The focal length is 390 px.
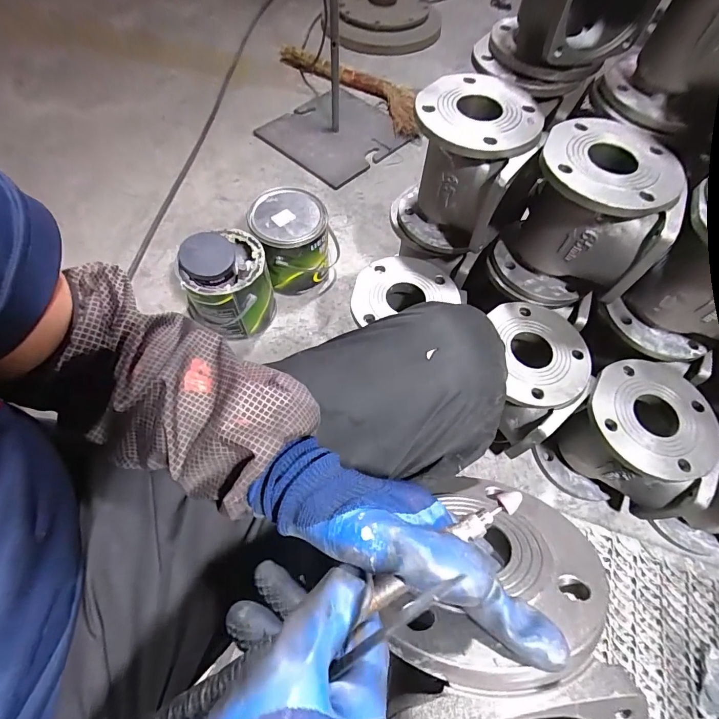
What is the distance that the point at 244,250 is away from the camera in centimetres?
76.6

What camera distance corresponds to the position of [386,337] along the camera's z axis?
30.4cm

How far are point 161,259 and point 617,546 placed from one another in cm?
99.8

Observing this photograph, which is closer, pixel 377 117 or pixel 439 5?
pixel 377 117

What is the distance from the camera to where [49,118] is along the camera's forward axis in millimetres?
1033

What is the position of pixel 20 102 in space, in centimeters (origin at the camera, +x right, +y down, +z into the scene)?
(-89.5, -67.9, 102.8)

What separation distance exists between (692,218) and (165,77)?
1240mm

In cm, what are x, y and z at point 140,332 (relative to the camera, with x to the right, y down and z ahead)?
(-15.0, -1.9, 26.7)

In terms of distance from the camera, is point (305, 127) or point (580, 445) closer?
point (580, 445)

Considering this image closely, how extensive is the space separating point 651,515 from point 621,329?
29.1cm

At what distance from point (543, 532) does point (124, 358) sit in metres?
0.326

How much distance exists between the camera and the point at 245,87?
103.7 cm

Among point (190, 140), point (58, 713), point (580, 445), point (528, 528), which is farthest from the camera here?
point (190, 140)

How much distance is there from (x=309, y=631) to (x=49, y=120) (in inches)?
54.98

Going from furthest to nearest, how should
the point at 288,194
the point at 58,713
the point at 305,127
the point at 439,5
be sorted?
1. the point at 439,5
2. the point at 305,127
3. the point at 288,194
4. the point at 58,713

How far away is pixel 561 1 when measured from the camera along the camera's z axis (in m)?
0.492

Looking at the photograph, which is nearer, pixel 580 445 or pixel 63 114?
pixel 580 445

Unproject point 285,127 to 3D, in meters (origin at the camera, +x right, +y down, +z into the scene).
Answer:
(-0.206, -0.645, 1.083)

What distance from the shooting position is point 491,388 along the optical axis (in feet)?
0.990

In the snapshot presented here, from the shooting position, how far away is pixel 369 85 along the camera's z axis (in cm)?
115.3

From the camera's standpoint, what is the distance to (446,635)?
22.2cm

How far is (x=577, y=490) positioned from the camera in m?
0.683

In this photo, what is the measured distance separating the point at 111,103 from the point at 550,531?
52.78 inches
